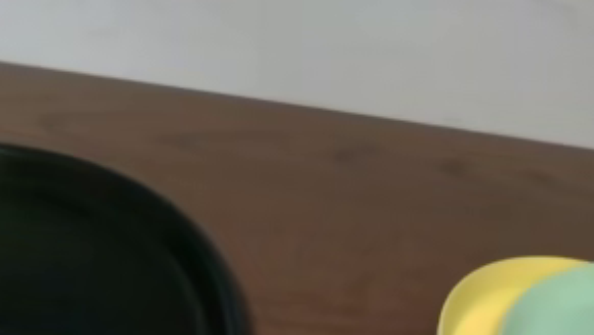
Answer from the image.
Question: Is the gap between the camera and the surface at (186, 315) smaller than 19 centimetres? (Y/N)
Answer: N

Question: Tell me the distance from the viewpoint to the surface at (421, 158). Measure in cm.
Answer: 54.6 centimetres

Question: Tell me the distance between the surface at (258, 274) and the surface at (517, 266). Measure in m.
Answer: 0.152 metres

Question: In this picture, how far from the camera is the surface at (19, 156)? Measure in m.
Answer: 0.434 metres

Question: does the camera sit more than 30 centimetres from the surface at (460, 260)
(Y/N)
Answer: Y

